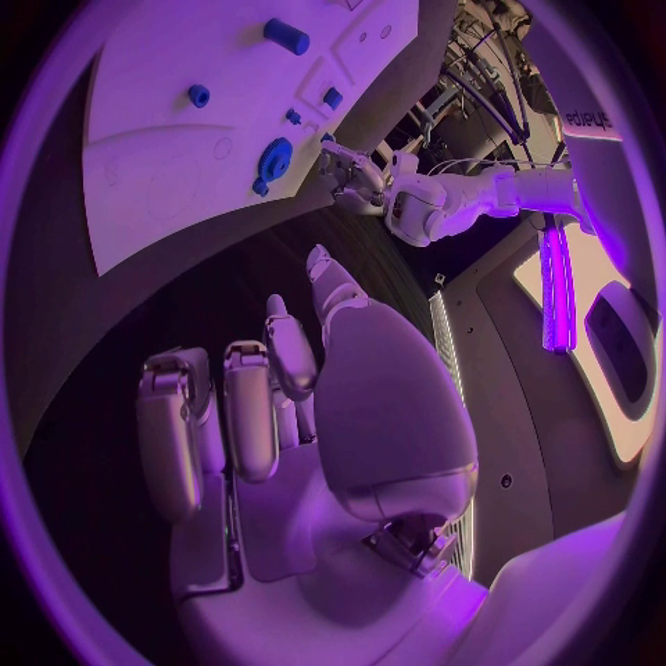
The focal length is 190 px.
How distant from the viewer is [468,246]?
218.8 centimetres

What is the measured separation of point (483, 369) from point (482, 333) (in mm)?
378

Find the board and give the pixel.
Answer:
(167, 125)

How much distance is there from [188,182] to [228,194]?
0.08m

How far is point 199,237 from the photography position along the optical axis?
227mm

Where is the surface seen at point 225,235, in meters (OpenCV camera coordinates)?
(-0.181, -0.139, 0.286)

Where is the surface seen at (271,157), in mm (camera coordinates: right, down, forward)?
(-77, -193, 208)

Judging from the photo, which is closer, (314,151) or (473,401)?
(314,151)

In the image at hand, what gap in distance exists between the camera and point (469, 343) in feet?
5.20

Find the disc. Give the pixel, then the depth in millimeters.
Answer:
(274, 163), 217 millimeters

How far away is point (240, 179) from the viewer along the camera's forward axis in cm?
20.8

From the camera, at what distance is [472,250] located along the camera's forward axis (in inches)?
85.71

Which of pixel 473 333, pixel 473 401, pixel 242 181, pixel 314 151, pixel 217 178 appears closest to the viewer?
pixel 217 178

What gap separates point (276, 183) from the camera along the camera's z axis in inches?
11.55

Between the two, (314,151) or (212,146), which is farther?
(314,151)

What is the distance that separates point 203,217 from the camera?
197 millimetres

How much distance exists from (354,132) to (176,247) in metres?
0.44

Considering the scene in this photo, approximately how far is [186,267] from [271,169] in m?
0.18

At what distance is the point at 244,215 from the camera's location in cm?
29.6
